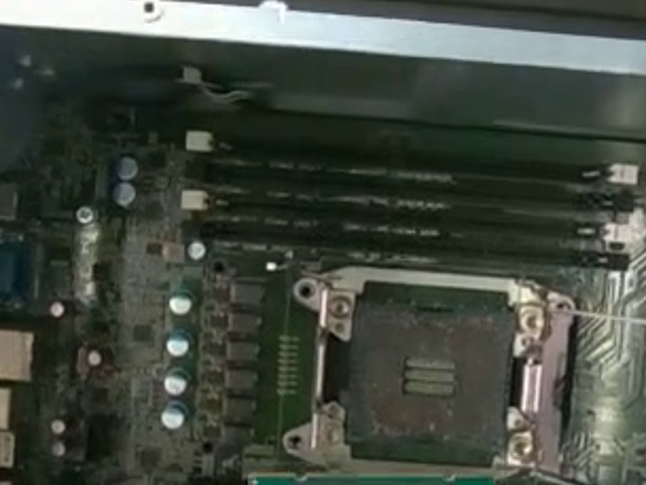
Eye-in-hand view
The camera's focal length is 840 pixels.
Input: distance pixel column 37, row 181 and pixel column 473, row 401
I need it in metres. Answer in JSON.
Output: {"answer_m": 0.179}
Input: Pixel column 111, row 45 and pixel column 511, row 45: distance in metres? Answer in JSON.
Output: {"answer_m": 0.082}
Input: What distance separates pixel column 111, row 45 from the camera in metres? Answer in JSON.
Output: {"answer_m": 0.177}
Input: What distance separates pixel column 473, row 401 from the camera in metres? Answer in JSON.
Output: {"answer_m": 0.306}
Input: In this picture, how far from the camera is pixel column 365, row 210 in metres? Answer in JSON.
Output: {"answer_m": 0.306}
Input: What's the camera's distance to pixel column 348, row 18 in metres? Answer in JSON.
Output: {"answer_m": 0.158}
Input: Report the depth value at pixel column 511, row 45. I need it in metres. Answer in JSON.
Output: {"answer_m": 0.158}
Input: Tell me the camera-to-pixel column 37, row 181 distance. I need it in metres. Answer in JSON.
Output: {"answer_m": 0.307}
